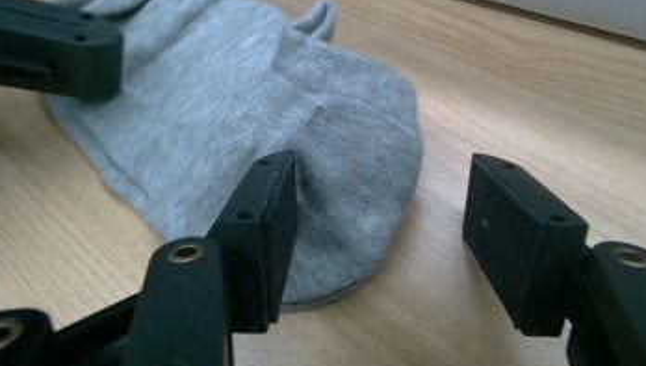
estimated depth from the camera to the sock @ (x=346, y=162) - 9.2 cm
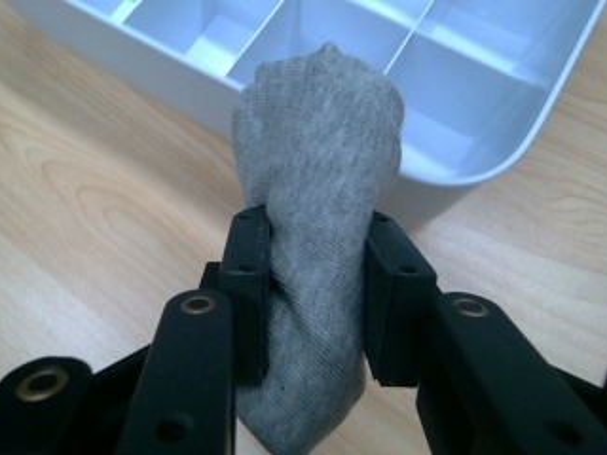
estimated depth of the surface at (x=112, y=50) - 19.8 cm
